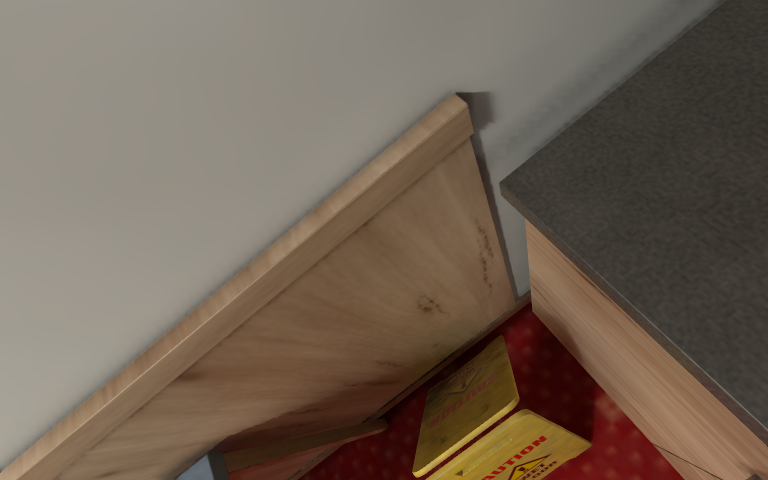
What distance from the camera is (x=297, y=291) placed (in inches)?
15.29

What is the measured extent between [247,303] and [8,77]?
0.732 feet

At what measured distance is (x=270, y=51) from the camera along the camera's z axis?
0.207 m

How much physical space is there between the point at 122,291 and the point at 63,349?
7.2cm

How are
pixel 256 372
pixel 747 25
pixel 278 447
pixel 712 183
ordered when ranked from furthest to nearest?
pixel 278 447 > pixel 256 372 > pixel 747 25 > pixel 712 183

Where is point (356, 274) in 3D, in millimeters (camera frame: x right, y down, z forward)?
(-32, 41, 431)

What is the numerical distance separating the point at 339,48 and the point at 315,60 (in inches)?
0.68

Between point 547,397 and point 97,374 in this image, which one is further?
point 547,397

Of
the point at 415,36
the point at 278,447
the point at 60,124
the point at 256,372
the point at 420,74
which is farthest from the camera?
the point at 278,447

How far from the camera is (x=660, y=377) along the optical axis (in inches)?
17.56

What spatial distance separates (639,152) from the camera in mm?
343

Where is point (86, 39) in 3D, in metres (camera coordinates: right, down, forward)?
(-0.132, -0.089, 0.162)

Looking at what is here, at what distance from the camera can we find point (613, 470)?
0.942 m

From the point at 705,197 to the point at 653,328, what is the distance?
12.2 centimetres

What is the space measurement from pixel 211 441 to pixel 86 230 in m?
0.479

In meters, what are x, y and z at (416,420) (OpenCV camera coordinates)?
(0.103, 0.573, 1.158)

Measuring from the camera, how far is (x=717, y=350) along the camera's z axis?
273mm

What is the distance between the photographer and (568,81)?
39.2cm

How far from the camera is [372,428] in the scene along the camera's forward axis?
42.32 inches

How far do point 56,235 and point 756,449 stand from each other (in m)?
0.597

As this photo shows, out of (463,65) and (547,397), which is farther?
(547,397)

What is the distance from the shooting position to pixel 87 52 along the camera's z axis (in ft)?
0.542

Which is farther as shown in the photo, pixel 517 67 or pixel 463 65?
pixel 517 67
